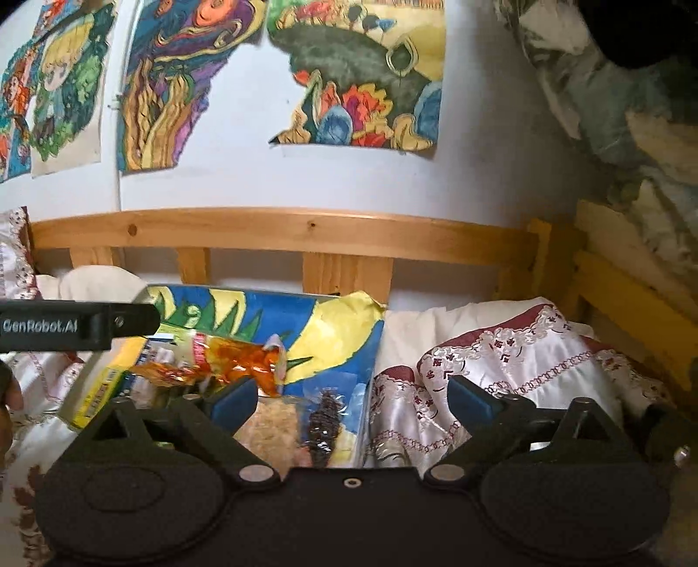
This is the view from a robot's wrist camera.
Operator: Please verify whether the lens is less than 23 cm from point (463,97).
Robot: no
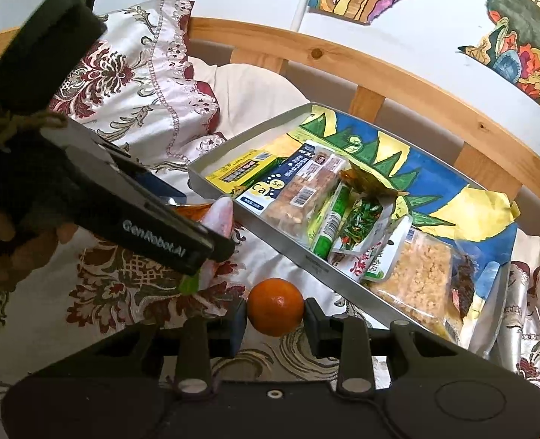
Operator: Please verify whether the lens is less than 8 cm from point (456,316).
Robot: no
